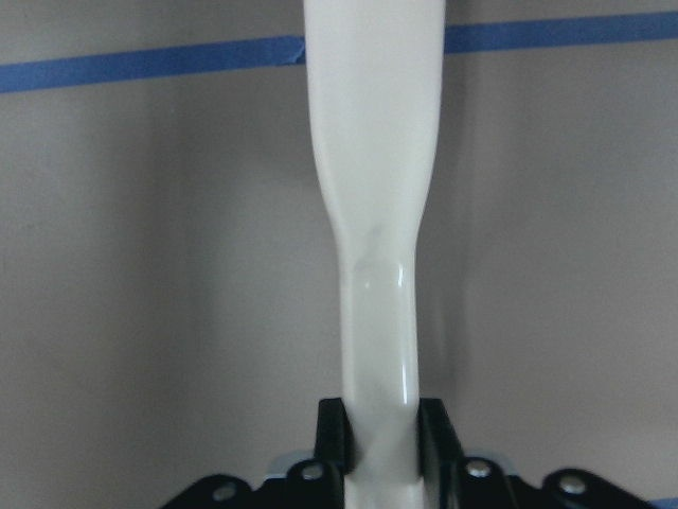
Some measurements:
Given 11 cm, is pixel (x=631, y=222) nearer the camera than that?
nope

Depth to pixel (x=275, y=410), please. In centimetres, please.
23.7

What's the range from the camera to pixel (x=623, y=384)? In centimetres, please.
24.2

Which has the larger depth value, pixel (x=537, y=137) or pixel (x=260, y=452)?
pixel (x=260, y=452)

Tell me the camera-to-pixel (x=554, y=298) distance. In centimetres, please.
22.5

